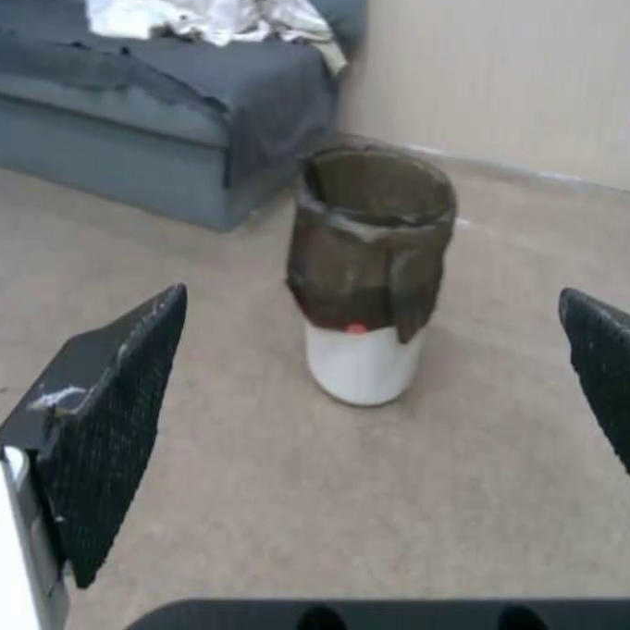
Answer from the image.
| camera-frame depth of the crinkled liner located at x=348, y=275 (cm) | 61.4 |
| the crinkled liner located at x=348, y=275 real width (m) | 0.210 |
